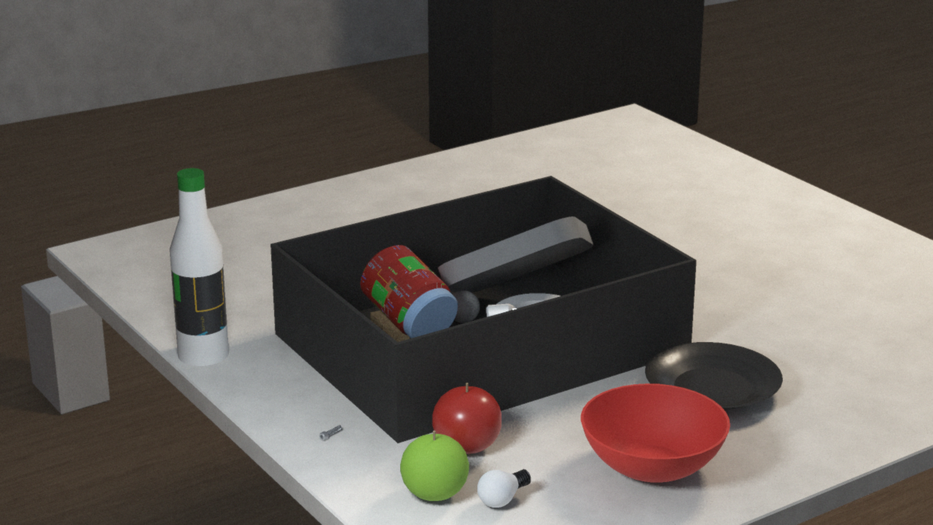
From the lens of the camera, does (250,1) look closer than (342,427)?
No

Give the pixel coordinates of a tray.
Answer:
[517,255]

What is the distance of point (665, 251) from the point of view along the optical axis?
2.105m

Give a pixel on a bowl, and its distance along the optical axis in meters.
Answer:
(654, 430), 1.926 meters

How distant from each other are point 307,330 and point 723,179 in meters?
0.794

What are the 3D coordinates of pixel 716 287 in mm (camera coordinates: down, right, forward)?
(32, 318, 2271)

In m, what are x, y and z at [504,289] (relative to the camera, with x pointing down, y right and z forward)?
(0.035, 0.048, 2.259)

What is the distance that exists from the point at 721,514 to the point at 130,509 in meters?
1.498

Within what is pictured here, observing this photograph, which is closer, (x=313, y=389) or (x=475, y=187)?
(x=313, y=389)

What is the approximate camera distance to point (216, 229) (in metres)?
2.436

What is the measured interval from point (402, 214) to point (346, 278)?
10.4 centimetres

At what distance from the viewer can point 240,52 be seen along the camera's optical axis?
16.223ft

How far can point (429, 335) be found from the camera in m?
1.895

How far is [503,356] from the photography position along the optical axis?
6.432 ft

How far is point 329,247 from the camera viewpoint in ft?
7.043

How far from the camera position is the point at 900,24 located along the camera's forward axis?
547.0cm

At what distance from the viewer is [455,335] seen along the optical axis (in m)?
1.913

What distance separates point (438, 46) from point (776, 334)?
2396 millimetres

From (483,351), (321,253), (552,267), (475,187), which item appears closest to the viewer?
(483,351)
